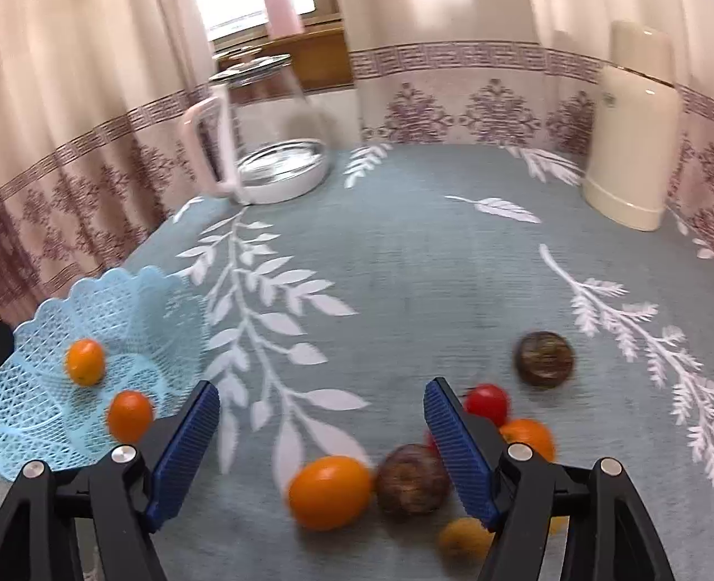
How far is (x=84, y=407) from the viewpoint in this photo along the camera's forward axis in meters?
0.204

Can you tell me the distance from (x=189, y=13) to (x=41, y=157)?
2.041 ft

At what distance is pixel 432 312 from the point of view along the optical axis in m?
0.259

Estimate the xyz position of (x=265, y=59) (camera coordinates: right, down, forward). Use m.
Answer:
(-0.108, -0.296, 0.356)

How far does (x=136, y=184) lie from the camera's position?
0.644 meters

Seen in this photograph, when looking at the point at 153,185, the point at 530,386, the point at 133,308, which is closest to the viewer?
the point at 530,386

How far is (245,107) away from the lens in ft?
1.227

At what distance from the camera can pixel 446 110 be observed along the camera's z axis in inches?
20.74

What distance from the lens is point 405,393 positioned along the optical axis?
8.33 inches

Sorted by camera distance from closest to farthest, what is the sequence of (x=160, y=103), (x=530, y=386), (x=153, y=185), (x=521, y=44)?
(x=530, y=386)
(x=521, y=44)
(x=160, y=103)
(x=153, y=185)

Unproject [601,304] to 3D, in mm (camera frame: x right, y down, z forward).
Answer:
(208, 11, 236)

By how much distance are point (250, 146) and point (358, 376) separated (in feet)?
1.139

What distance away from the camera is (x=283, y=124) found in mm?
418

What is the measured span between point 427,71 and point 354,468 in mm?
578

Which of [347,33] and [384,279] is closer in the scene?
[384,279]

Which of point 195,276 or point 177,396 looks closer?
point 177,396

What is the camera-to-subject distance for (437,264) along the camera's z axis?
11.72 inches

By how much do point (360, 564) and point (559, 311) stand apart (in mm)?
225

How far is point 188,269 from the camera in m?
0.336

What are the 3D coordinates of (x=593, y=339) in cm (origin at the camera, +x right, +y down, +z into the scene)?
(18.2, 3.6, 21.5)

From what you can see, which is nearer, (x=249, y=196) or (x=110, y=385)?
(x=110, y=385)

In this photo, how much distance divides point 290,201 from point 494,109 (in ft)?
1.261

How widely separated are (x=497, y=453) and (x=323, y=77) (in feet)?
2.105
